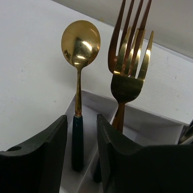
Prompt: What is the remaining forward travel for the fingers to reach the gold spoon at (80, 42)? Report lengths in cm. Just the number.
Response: 5.9

